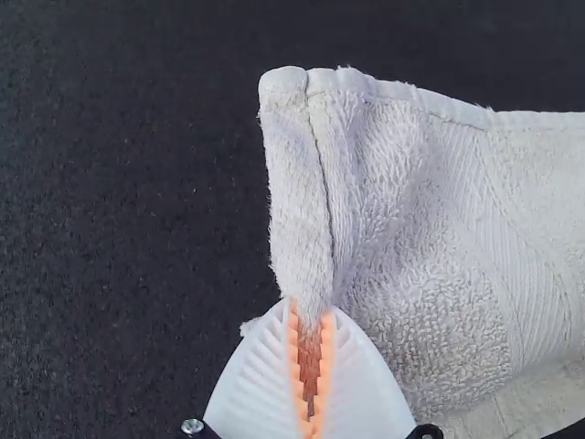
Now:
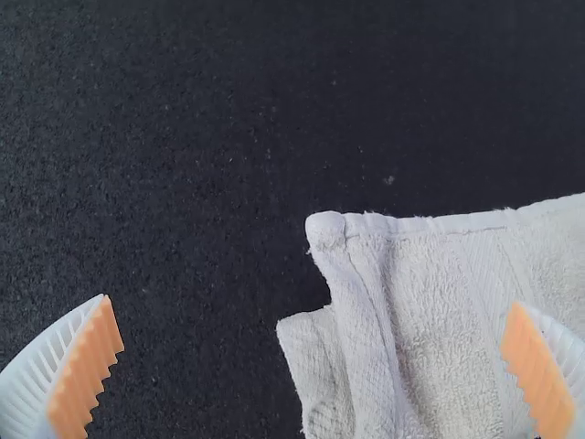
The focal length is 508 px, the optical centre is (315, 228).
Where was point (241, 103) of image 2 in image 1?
[200, 131]
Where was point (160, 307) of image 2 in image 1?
[133, 343]
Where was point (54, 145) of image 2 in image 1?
[18, 184]
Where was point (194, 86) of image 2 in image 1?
[152, 116]
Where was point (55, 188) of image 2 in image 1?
[20, 228]
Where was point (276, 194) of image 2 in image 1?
[240, 222]
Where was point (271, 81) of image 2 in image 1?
[229, 107]
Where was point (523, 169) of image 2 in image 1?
hidden
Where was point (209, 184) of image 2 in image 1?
[173, 216]
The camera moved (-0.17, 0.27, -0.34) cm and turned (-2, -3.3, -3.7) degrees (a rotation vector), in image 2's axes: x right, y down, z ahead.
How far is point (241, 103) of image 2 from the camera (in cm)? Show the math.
Match in image 1: (200, 131)
Lens distortion: small
Corrected for the turn = (200, 131) rotated by (2, 3.3, 3.7) degrees = (237, 107)
Shift in x = 237 − 241 = -4 px, too small to triangulate
Estimated depth ≈ 20.4 cm
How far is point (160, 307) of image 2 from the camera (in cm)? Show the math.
Match in image 1: (133, 343)
Lens distortion: too large to triangulate
Estimated depth ≈ 18.5 cm
